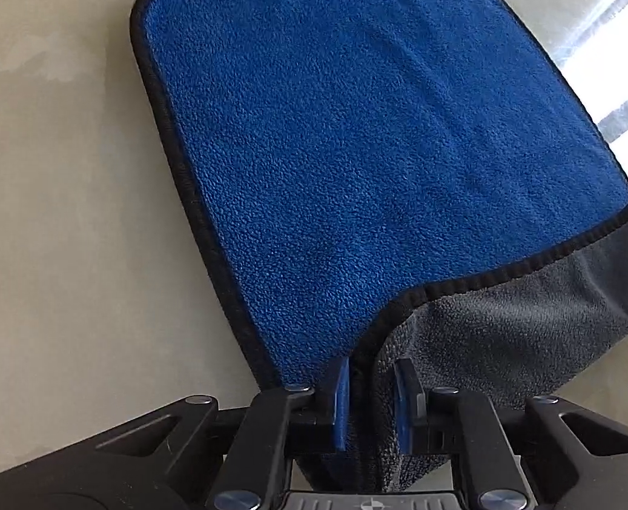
Is the point at (9, 241) nearer the camera than the point at (452, 413) is?
=> No.
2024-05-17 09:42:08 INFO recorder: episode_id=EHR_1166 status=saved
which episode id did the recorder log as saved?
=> The recorder saved episode EHR_1166.
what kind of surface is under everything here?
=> It's a smooth, pale beige-grey surface with a bright reflection at the upper right.
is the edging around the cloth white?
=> No, the edging is black.
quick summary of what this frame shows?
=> A black two-jaw gripper is at the folded-over part of a blue and grey cloth with dark trim, lying on a pale surface.
